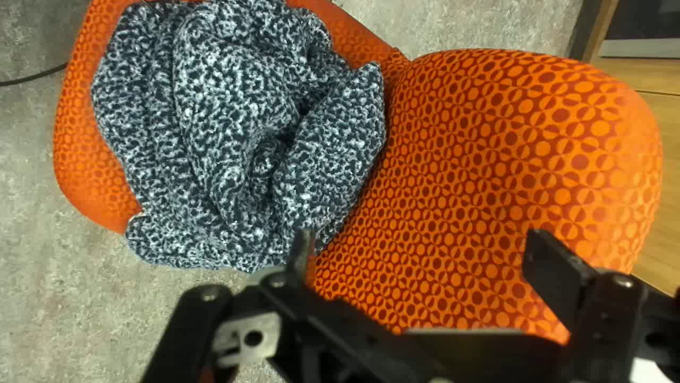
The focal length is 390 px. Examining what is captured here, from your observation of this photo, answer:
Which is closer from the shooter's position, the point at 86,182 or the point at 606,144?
the point at 606,144

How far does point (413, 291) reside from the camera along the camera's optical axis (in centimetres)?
43.9

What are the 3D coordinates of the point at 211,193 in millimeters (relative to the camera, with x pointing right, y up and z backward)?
(-154, 0, -458)

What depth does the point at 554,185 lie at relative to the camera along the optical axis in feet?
1.112

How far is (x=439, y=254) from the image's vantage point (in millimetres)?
425

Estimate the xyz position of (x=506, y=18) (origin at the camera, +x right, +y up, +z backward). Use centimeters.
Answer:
(52.9, 56.1, -125.4)

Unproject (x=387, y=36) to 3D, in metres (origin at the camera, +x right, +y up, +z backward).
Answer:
(0.136, 0.471, -1.177)

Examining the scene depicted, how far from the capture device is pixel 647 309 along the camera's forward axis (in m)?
0.112

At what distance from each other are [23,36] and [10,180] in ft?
1.249

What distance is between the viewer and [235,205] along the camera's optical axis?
453mm

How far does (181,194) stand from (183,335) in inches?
16.08

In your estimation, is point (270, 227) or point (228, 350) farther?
point (270, 227)

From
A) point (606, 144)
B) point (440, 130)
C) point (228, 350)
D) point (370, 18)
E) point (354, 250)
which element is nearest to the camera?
point (228, 350)

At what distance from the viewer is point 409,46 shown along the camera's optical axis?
1.200 metres

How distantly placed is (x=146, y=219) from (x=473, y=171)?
0.479 metres

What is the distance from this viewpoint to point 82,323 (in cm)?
121.1

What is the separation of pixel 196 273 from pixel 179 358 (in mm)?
1273

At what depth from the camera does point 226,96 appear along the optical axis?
1.464 ft

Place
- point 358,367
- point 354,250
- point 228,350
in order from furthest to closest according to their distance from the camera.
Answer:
point 354,250 > point 228,350 > point 358,367

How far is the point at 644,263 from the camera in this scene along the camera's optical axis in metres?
1.054

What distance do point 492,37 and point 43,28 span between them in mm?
1261

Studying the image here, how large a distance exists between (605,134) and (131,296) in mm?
1316

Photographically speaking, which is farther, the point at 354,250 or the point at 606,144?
the point at 354,250
